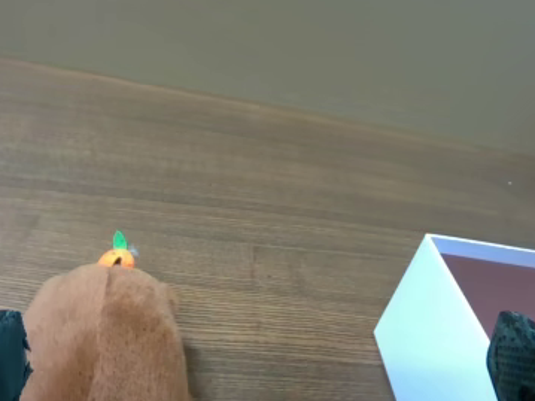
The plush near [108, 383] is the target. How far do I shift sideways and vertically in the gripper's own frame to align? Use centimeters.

left by 5.7, down by 8.2

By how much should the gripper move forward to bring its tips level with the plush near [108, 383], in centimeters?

5.5

